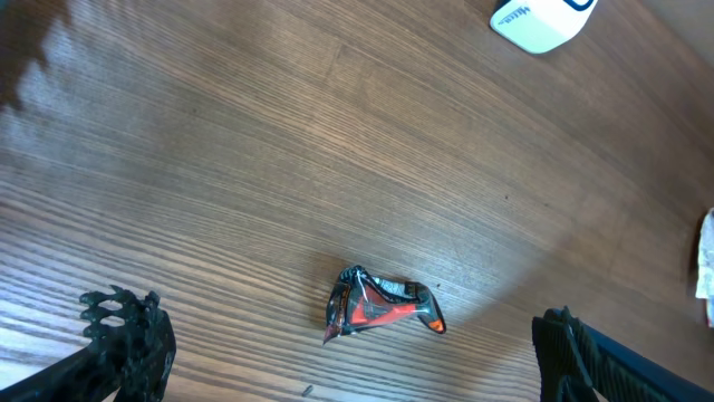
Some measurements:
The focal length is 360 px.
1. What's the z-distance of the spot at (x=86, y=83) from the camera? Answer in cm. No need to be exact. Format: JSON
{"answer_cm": 27}
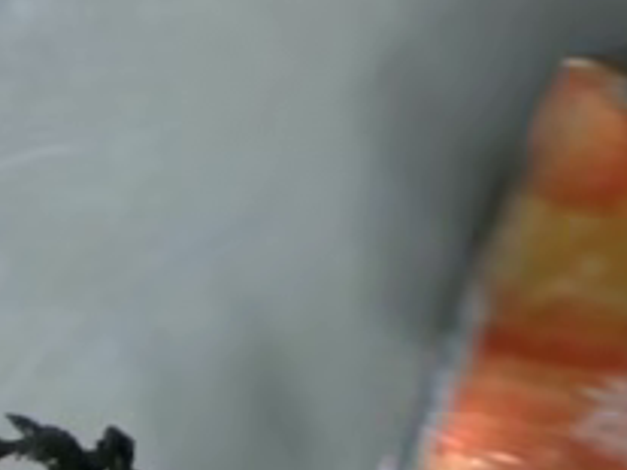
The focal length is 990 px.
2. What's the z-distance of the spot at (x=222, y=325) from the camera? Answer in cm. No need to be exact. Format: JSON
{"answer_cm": 13}
